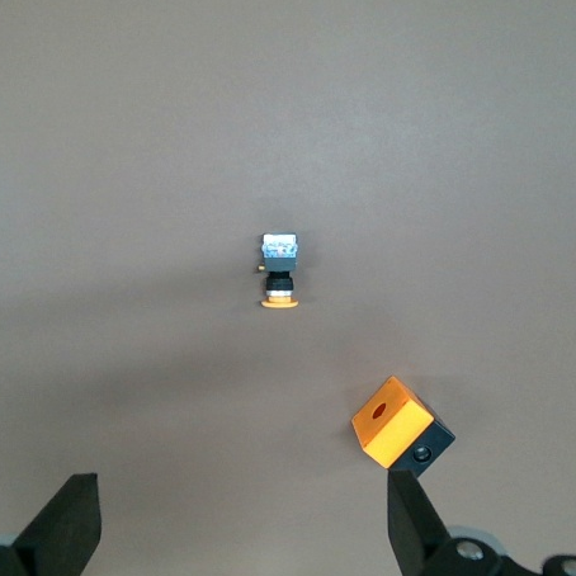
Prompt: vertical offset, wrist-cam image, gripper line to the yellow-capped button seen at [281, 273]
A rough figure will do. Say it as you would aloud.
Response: up five centimetres

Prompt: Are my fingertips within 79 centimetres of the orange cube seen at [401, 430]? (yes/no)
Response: yes

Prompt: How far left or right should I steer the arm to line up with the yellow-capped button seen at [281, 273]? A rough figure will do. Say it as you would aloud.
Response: right two centimetres

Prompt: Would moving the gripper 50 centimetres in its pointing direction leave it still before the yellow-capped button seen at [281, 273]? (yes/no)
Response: no

